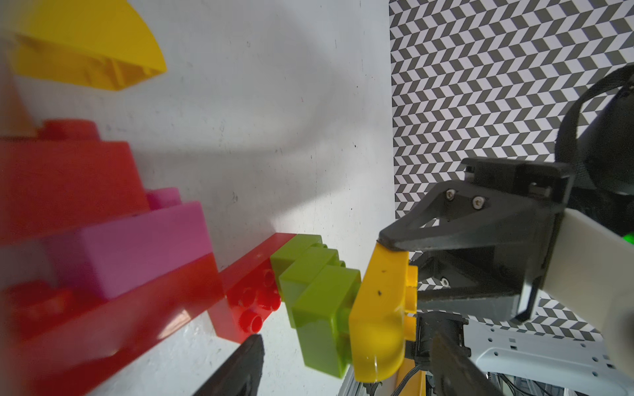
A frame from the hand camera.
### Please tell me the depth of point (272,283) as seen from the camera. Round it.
about 13 centimetres

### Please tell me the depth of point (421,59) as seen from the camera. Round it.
about 57 centimetres

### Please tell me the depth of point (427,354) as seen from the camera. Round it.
about 37 centimetres

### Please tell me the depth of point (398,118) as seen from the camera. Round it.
about 62 centimetres

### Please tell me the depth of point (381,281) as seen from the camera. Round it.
about 10 centimetres

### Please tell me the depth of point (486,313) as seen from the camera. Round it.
about 14 centimetres

